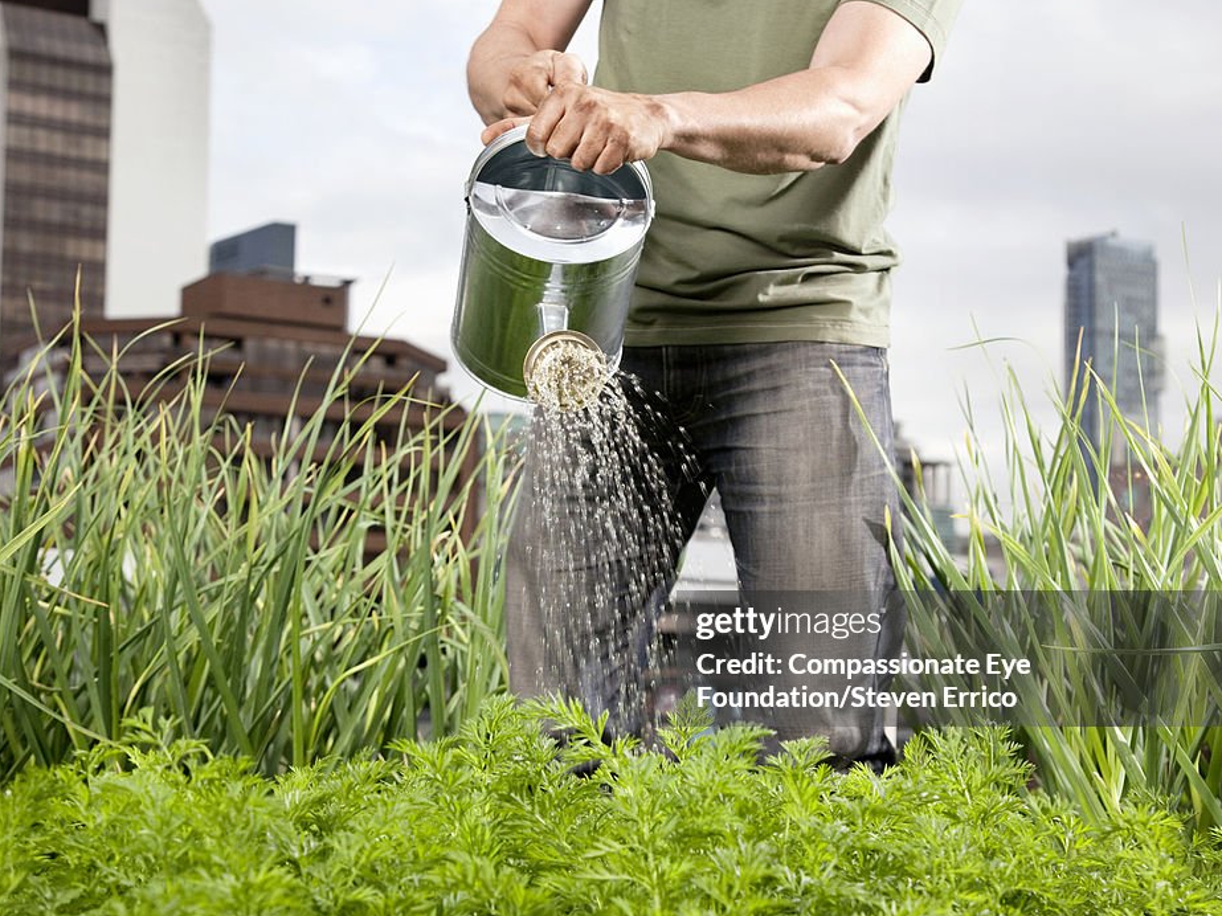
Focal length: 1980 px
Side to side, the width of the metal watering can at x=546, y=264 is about 0.19 meters.
